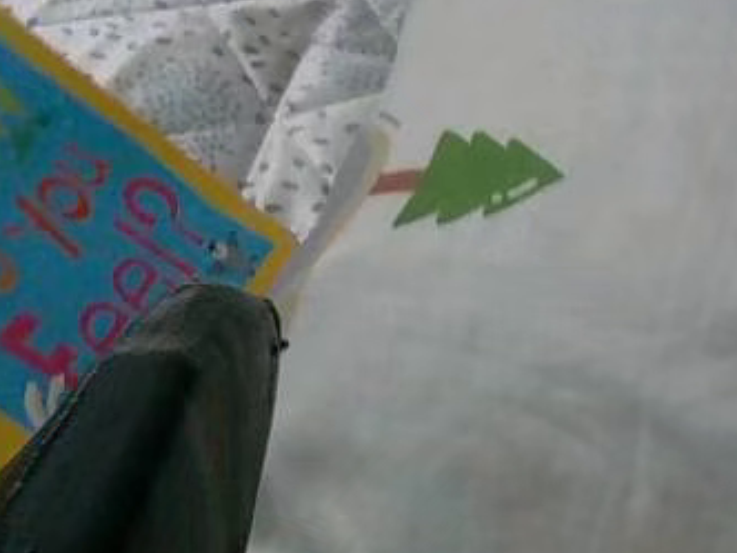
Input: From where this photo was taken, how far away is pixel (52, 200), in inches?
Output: About 14.0 in.
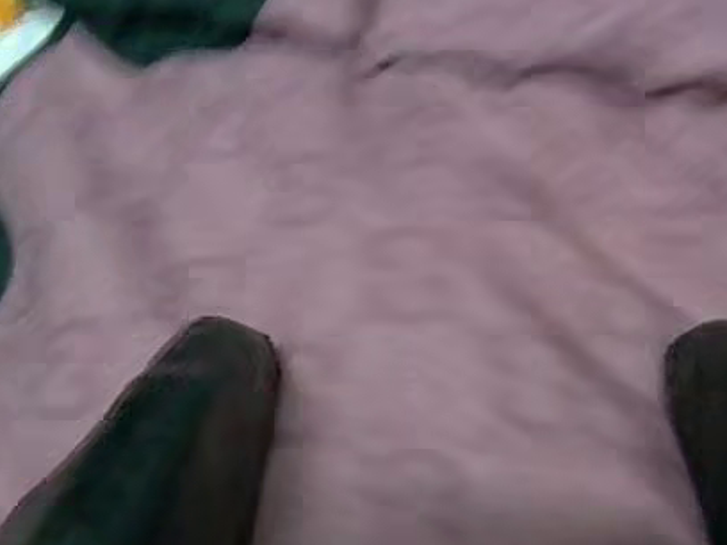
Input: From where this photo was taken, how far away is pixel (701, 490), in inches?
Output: About 3.4 in.
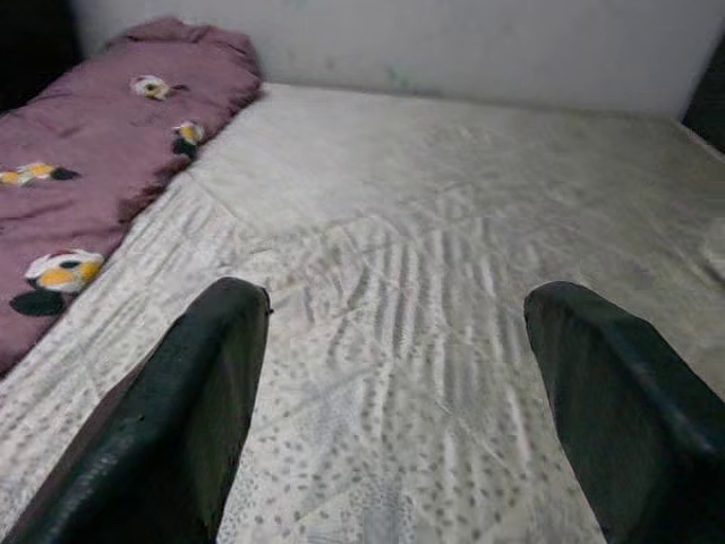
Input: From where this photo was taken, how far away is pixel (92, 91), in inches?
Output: About 45.0 in.
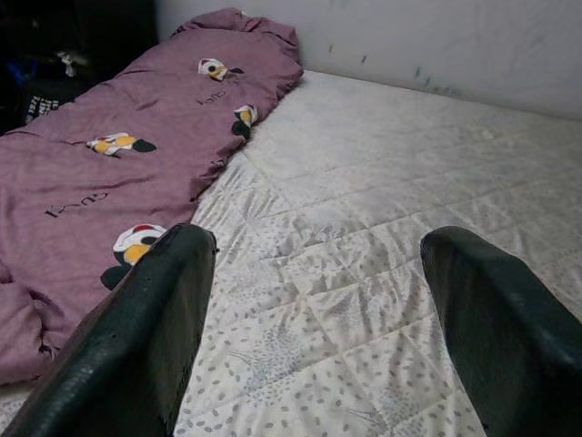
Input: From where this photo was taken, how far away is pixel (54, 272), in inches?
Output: About 19.7 in.
